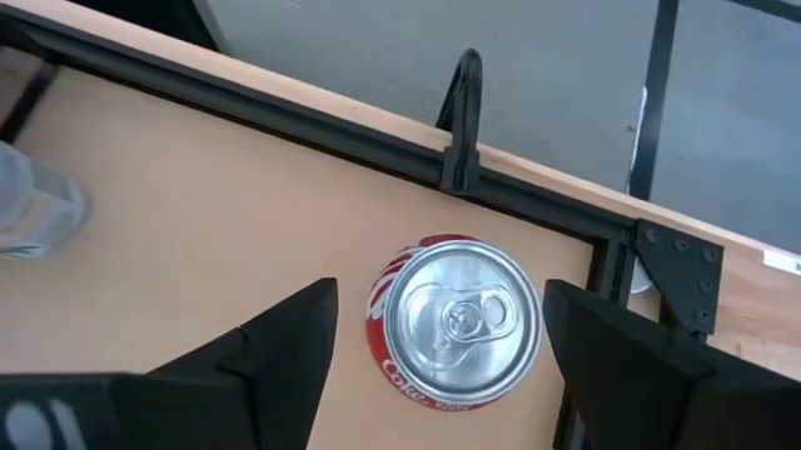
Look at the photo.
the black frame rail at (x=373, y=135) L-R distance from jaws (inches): left by 1.3
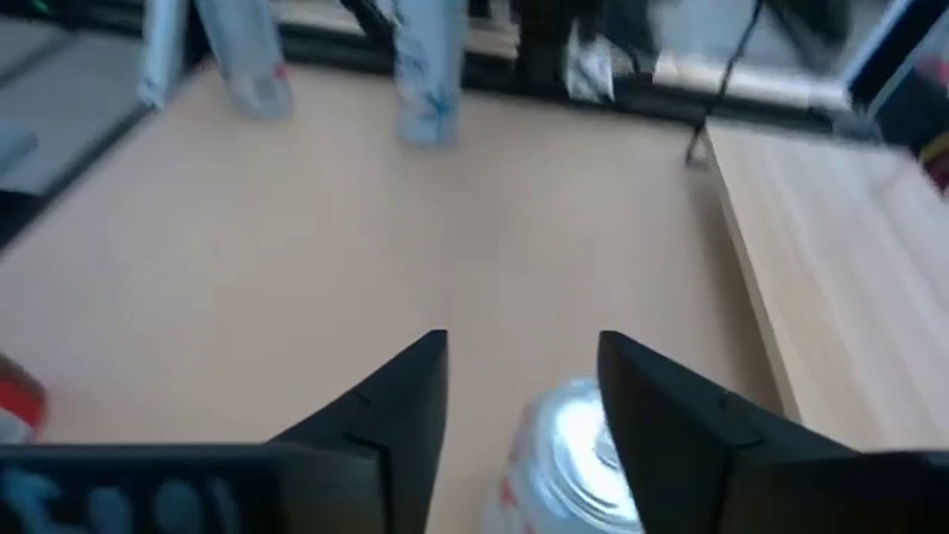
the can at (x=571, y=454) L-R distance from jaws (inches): right by 0.7
